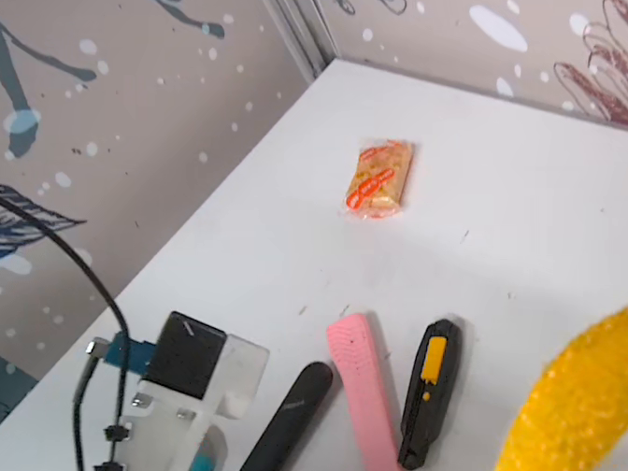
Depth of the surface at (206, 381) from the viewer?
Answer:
Close to 27.8 centimeters.
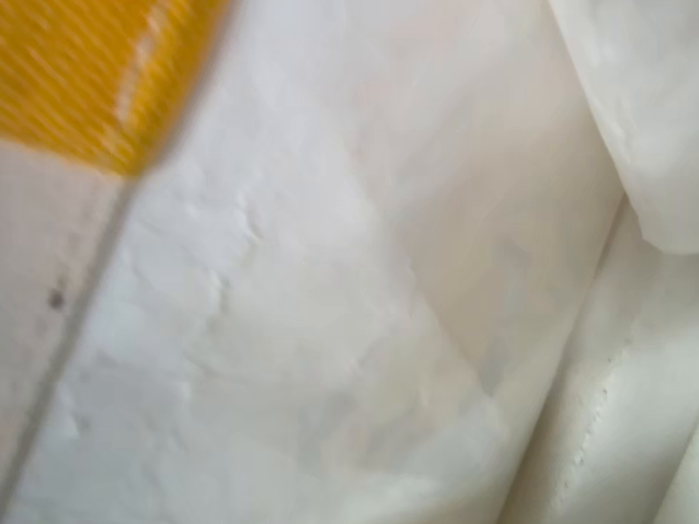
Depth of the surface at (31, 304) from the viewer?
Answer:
Close to 9.0 centimeters.
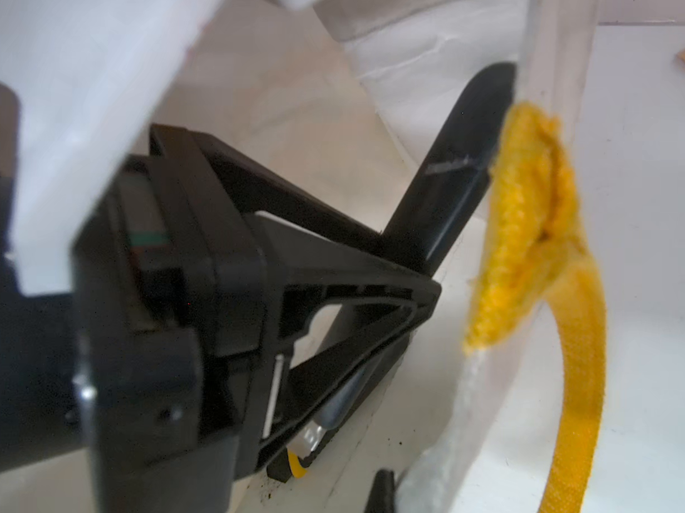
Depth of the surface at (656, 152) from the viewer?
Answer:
Close to 26.4 centimeters.
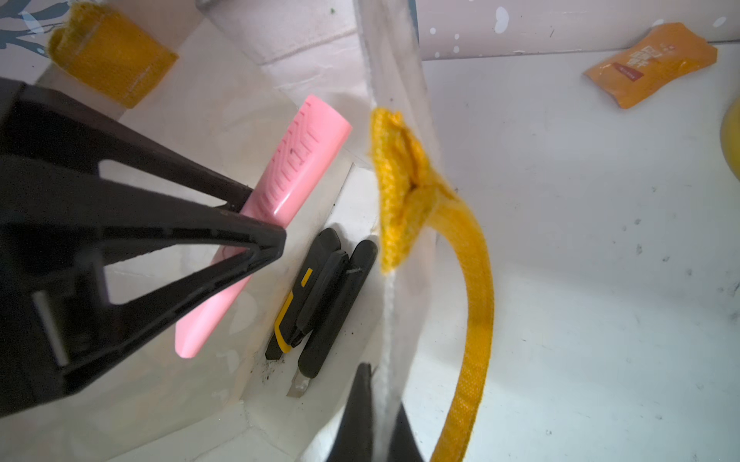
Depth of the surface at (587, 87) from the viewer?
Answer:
Close to 29.2 centimeters.
